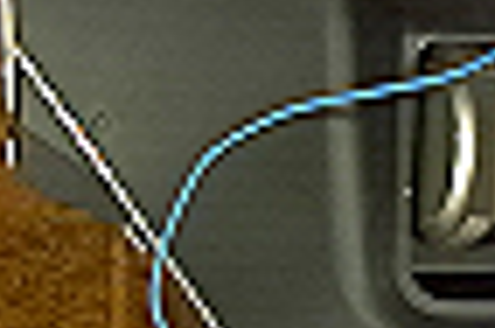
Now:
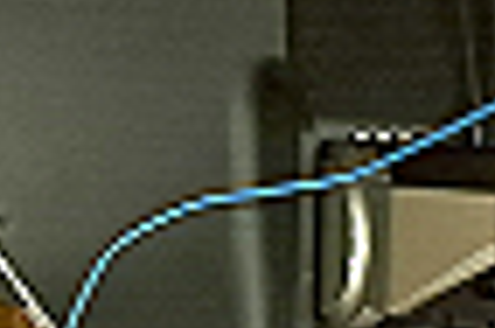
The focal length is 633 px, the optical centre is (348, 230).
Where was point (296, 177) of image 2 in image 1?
[394, 80]
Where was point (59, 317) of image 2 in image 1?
[156, 224]
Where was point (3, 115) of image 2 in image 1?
[101, 18]
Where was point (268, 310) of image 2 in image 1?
[365, 225]
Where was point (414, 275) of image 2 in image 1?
out of view
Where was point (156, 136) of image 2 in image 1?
[251, 40]
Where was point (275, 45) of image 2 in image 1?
out of view
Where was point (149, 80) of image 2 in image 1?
out of view
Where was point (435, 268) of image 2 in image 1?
out of view
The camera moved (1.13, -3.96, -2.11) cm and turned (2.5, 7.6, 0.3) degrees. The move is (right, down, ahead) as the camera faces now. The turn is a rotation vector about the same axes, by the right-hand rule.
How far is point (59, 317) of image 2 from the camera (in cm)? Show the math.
Match in image 1: (156, 224)
Lens distortion: small
Corrected for the turn = (156, 224) rotated by (-2.5, -7.6, -0.3) degrees = (60, 253)
Shift in y = 253 - 317 = -64 px
Pixels from centre = 253 - 230 = 23 px
Depth = (focal length * move down - pixels from centre * move ahead) / shift = (633 * (-3.96) - 23 * (-2.11)) / (-64) = (-2506.68 - (-48.53)) / (-64) = -2458.15 / (-64) = 38.4 cm
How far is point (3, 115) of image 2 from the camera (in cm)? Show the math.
Match in image 1: (101, 18)
Lens distortion: small
Corrected for the turn = (101, 18) rotated by (-2.5, -7.6, -0.3) degrees = (2, 37)
Shift in y = 37 - 115 = -78 px
Pixels from centre = 37 - 230 = -193 px
Depth = (focal length * move down - pixels from centre * move ahead) / shift = (633 * (-3.96) - (-193) * (-2.11)) / (-78) = (-2506.68 - 407.23) / (-78) = -2913.91 / (-78) = 37.4 cm
